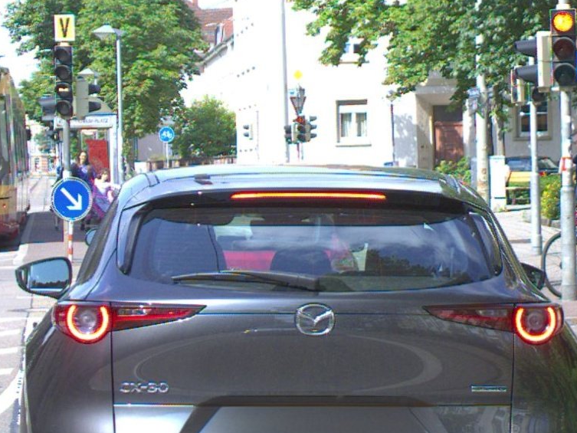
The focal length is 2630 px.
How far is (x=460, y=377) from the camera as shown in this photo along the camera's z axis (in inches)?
305

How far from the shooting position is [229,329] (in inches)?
302

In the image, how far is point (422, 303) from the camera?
7.76 m

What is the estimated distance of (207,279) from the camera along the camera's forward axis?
832cm

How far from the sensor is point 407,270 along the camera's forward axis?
27.4 ft

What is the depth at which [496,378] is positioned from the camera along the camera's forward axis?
769 cm

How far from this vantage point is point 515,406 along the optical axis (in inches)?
306

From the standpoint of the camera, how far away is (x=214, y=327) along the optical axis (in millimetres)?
7549

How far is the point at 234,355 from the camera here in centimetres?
768
